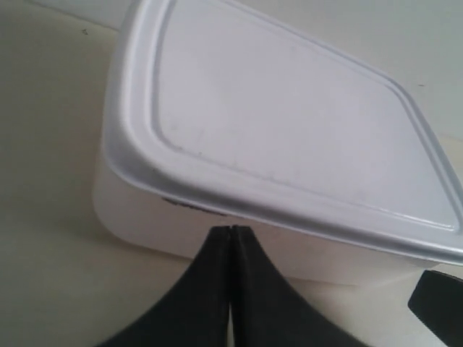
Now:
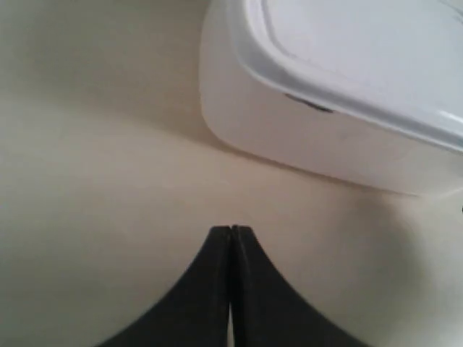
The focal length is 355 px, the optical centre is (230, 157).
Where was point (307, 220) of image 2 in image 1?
hidden
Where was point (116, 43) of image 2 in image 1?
[27, 77]
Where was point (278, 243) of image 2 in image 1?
hidden
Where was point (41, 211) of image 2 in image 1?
out of view
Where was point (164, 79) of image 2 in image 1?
[80, 115]
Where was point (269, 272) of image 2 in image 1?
on the gripper
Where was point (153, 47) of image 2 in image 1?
[71, 81]
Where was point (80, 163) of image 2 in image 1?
out of view
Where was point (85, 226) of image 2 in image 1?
out of view
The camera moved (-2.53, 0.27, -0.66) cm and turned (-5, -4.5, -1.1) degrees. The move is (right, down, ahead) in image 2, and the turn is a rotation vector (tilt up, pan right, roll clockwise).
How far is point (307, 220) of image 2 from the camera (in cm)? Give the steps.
Match in image 1: hidden, so can't triangulate
Depth by eye ≈ 18.0 cm
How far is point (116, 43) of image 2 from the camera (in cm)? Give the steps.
Match in image 1: (27, 77)
Lens distortion: small
Without the rotation = (27, 77) rotated by (5, 4.5, 1.1) degrees = (60, 44)
Shift in x = 60 − 116 = -56 px
Pixels from centre = 60 − 230 = -170 px
Depth = (focal length × move right − pixels from centre × move ahead) / shift = (355 × (-2.53) − (-170) × (-0.66)) / (-56) = (-898.15 − 112.2) / (-56) = -1010.35 / (-56) = 18.0 cm
